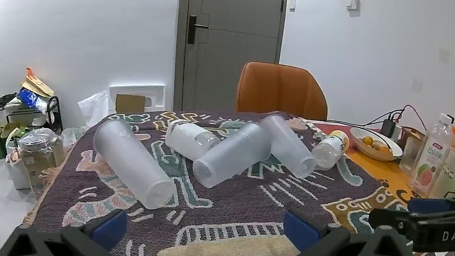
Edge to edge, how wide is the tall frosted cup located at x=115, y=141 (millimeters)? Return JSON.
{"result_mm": 63}
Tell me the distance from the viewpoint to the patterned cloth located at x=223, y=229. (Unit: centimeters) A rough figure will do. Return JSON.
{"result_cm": 33}
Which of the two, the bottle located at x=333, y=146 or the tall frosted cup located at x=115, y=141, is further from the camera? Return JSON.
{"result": "bottle"}
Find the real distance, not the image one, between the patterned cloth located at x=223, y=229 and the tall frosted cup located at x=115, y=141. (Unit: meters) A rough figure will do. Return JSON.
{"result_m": 0.23}
